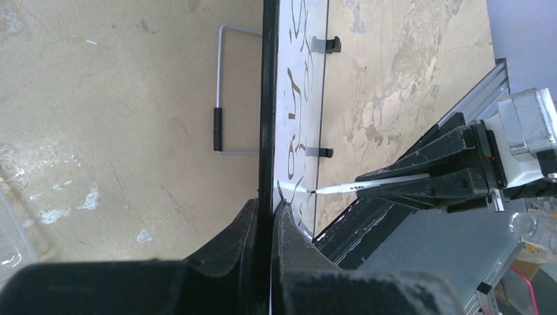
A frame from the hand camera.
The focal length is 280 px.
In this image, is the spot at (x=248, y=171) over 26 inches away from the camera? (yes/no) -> No.
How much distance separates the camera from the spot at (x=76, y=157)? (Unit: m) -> 0.284 meters or so.
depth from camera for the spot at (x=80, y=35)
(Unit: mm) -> Close to 269 millimeters.
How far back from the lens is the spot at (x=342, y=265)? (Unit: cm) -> It's roughly 48.8 centimeters from the lens.
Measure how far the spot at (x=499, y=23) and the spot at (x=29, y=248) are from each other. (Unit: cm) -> approx 88.2 centimeters
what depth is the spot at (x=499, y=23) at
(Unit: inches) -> About 23.9 inches from the camera.
